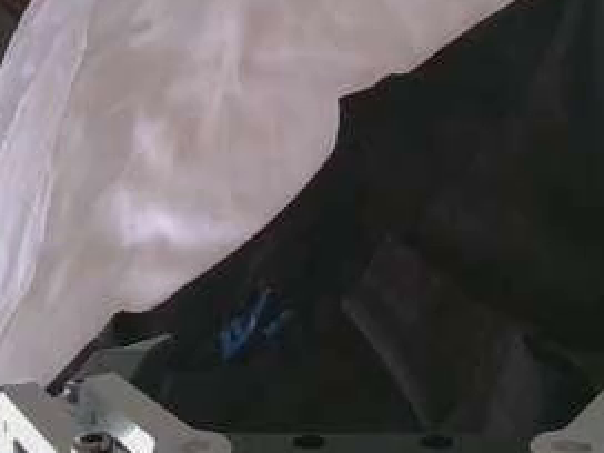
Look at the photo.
[INFO] camera range to the surface at (489,1): 0.367 m
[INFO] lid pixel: not in view
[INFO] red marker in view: false
